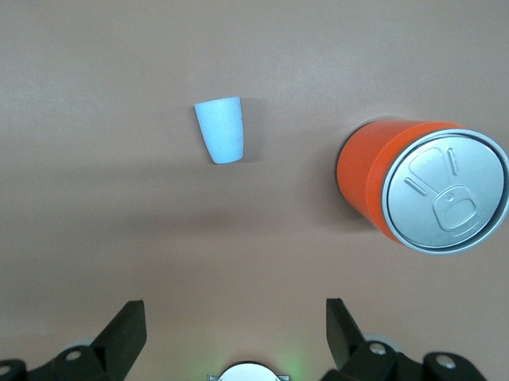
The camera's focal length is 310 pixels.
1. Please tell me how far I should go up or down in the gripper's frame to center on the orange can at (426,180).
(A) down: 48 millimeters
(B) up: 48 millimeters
(B) up: 48 millimeters
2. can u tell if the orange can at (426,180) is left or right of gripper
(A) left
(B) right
(B) right
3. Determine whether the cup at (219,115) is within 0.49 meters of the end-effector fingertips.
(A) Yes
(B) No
(A) Yes
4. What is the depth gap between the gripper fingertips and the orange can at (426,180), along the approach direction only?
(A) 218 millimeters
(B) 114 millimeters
(A) 218 millimeters
